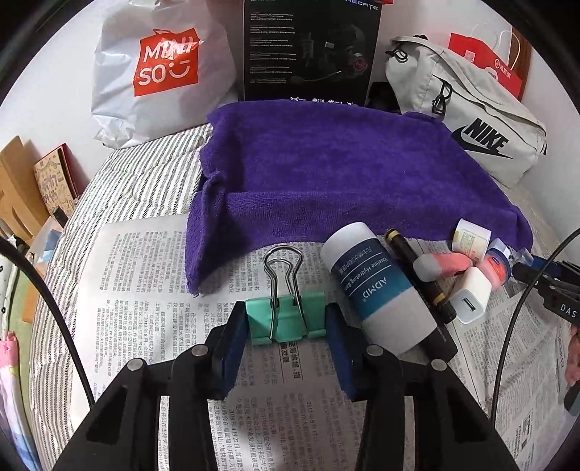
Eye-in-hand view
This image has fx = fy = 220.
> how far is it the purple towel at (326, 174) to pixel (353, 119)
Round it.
5 inches
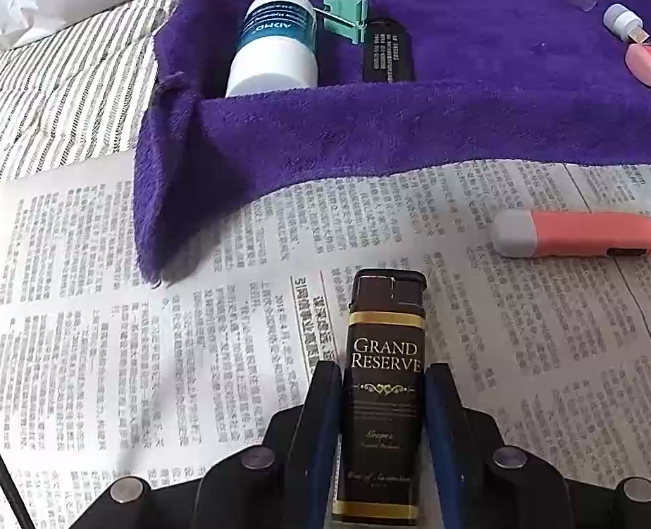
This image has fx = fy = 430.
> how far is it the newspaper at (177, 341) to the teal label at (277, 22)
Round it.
5 inches
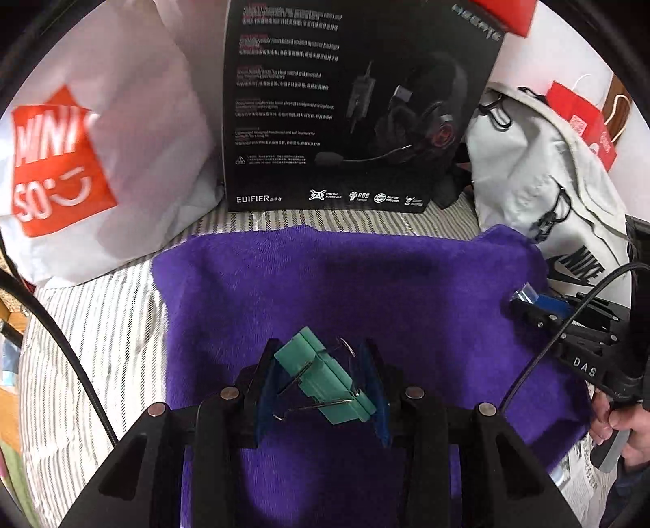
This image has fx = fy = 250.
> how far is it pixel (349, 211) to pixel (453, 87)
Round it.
6 inches
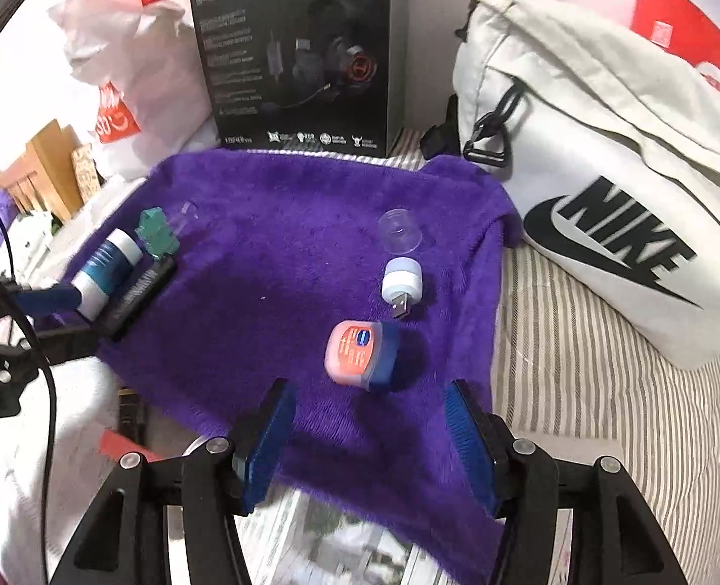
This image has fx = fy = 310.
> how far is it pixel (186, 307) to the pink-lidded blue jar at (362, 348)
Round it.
5 inches
